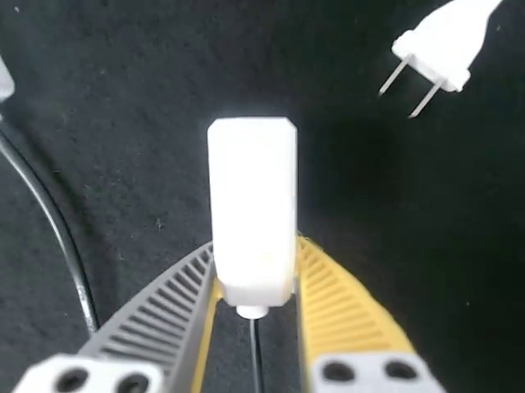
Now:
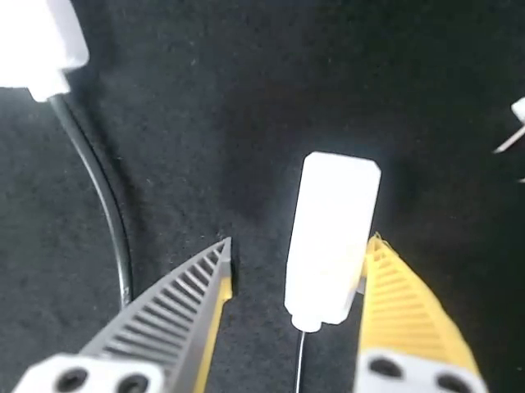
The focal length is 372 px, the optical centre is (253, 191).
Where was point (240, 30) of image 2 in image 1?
[136, 35]
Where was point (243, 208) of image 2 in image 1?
[174, 195]
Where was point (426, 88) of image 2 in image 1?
[309, 51]
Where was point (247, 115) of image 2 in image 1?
[158, 109]
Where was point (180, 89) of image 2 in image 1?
[97, 98]
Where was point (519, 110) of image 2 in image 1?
[399, 51]
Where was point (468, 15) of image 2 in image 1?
out of view
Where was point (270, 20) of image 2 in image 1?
[159, 20]
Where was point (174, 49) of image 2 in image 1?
[84, 64]
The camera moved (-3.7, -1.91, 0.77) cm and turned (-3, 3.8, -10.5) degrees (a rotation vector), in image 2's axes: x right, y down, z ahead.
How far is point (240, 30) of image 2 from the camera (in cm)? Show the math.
Same point in image 1: (136, 35)
Lens distortion: small
Without the rotation = (136, 35) rotated by (3, -3.8, 10.5) degrees = (139, -14)
Parallax in x = 139 − 240 = -101 px
Pixels from centre = 139 − 253 = -114 px
Depth = (focal length × move right − pixels from centre × move ahead) ÷ parallax = (372 × (-3.7) − (-114) × 0.77) ÷ (-101) = (-1376.4 − (-87.78)) ÷ (-101) = -1288.62 ÷ (-101) = 12.8 cm
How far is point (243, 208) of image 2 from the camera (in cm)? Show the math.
Same point in image 1: (174, 195)
Lens distortion: small
Without the rotation = (174, 195) rotated by (3, -3.8, 10.5) degrees = (150, 158)
Parallax in x = 150 − 243 = -93 px
Pixels from centre = 150 − 253 = -103 px
Depth = (focal length × move right − pixels from centre × move ahead) ÷ parallax = (372 × (-3.7) − (-103) × 0.77) ÷ (-93) = (-1376.4 − (-79.31)) ÷ (-93) = -1297.09 ÷ (-93) = 13.9 cm
